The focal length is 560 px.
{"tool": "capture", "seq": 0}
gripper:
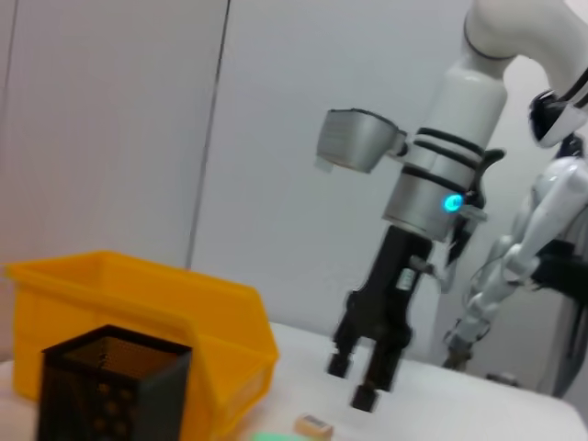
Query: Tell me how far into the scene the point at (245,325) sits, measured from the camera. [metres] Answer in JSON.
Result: {"estimate_m": 0.552}
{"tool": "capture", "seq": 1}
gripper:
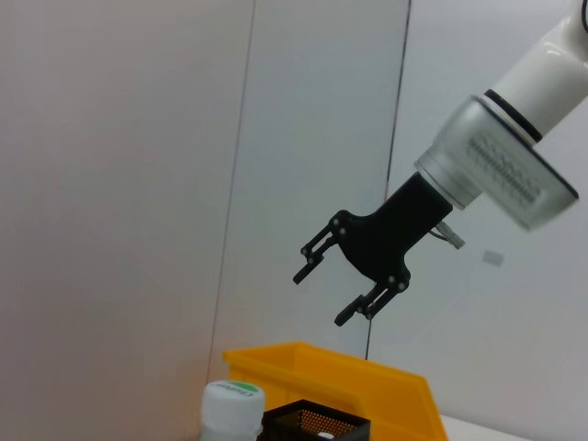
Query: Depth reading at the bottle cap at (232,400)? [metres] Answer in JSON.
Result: {"estimate_m": 0.271}
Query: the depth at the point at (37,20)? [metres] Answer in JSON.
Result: {"estimate_m": 0.465}
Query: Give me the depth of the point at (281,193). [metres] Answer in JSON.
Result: {"estimate_m": 0.769}
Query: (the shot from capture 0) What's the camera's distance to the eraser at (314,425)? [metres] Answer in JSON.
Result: {"estimate_m": 0.526}
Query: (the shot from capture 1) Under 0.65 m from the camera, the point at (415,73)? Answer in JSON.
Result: {"estimate": false}
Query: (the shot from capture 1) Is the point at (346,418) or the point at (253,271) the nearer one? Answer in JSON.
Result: {"estimate": "point at (346,418)"}
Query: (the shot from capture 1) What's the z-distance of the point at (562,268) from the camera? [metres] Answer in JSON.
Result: {"estimate_m": 0.866}
